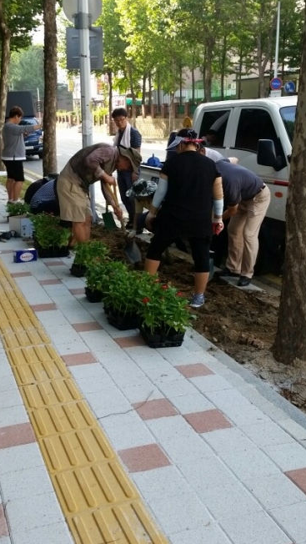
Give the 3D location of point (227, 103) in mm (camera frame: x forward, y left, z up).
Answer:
(8149, -974, 2217)

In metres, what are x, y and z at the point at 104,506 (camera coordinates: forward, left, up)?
(2.86, 0.22, -1.06)

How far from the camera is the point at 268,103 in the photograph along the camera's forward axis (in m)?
7.28

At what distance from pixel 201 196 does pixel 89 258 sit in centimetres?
153

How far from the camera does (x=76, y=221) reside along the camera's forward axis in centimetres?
766

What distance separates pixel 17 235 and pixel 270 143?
4.30 metres

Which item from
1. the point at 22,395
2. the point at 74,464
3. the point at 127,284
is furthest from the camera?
the point at 127,284

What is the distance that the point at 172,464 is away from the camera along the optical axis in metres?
3.21

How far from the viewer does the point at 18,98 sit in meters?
31.0

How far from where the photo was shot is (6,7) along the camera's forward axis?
937 inches

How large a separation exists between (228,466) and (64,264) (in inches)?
188

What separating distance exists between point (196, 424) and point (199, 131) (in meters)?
5.80

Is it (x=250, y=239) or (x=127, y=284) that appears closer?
(x=127, y=284)

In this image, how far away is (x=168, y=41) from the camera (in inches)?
1486

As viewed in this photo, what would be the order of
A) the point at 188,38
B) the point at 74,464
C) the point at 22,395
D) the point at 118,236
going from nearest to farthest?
the point at 74,464
the point at 22,395
the point at 118,236
the point at 188,38

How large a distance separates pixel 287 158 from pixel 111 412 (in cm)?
406

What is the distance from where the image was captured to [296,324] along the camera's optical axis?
4.44 metres

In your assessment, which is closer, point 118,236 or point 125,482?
point 125,482

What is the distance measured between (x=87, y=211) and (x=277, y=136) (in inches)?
95.8

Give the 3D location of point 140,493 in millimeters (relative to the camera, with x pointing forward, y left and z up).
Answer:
(2961, 58, -1034)

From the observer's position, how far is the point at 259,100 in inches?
292

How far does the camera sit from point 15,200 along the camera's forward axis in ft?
38.7
